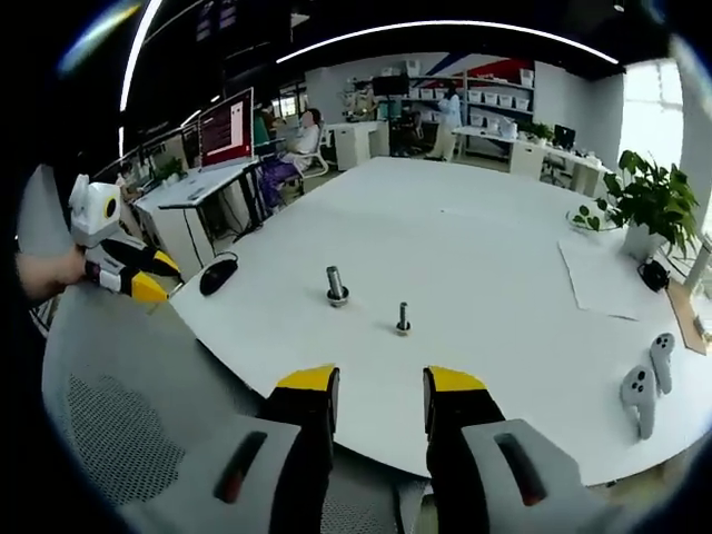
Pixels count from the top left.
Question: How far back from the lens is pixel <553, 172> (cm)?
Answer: 310.5 centimetres

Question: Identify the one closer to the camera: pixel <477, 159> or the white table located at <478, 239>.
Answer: The white table located at <478, 239>

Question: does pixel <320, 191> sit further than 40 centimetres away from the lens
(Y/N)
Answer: Y

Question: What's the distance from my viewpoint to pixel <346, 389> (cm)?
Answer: 26.2 centimetres

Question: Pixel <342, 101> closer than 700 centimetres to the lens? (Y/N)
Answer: Y

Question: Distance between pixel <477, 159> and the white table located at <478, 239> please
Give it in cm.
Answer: 473.4 centimetres

